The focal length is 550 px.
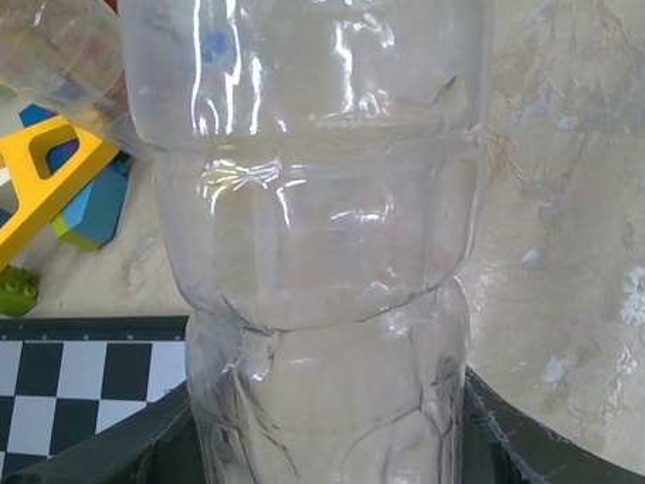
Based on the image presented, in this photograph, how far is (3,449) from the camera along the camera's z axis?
36.7 cm

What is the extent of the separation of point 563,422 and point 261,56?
0.822ft

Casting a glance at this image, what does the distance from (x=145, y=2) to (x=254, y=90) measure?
0.74 inches

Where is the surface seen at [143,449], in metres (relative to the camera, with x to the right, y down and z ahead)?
(-0.027, 0.032, 0.085)

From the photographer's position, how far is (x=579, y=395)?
25.7 cm

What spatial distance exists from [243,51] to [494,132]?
0.265 m

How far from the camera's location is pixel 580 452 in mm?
78

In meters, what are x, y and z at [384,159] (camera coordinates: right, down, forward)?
(0.009, -0.011, 0.076)

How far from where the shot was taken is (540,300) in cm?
27.6

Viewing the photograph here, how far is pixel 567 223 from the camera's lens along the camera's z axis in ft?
0.921

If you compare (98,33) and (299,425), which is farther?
(98,33)

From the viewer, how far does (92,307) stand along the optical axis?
39.5 cm

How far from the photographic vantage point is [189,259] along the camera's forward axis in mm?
79

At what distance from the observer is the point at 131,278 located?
387 millimetres

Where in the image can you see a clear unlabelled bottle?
[328,242]

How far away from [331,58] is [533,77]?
275 millimetres

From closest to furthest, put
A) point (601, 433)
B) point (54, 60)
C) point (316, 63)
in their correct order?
point (316, 63)
point (601, 433)
point (54, 60)

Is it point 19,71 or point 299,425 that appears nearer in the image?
point 299,425
